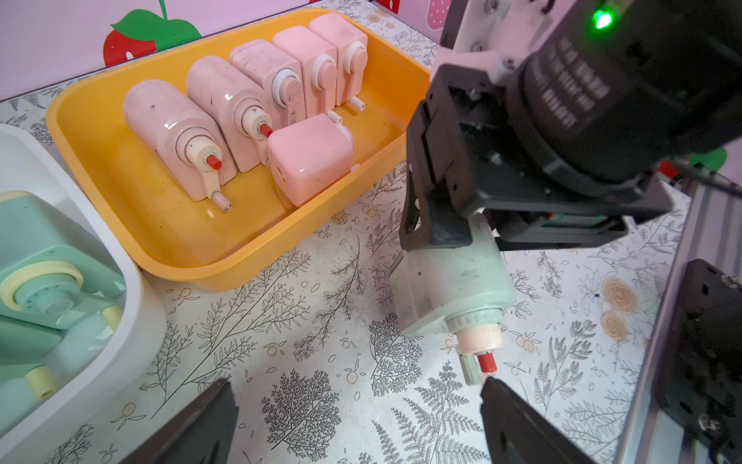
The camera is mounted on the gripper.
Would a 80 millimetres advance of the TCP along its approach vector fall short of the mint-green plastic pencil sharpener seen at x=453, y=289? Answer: No
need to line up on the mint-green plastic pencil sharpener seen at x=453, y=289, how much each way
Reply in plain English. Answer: Needs 46 millimetres to the right and 9 millimetres up to point at the mint-green plastic pencil sharpener seen at x=453, y=289.
